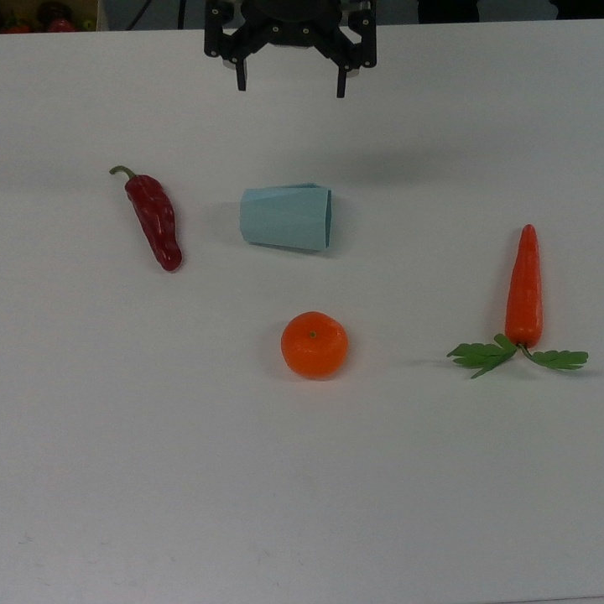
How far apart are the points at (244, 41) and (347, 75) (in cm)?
9.9
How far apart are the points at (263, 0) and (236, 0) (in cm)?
5.1
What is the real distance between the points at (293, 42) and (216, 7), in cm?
7.1
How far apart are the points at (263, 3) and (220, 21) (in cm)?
6.1
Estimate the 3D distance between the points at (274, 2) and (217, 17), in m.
0.070
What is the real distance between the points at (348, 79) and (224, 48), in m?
0.116
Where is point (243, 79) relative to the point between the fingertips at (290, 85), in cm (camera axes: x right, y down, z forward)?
-4.3, -0.2, -1.5
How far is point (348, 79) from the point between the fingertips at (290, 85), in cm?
5.9
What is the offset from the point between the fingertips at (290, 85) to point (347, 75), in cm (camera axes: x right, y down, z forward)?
5.4, -0.2, -2.5
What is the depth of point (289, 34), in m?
0.642
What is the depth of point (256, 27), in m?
0.637
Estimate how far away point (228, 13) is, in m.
0.634
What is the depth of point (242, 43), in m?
0.654
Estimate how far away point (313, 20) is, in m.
0.628
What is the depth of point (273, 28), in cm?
62.7
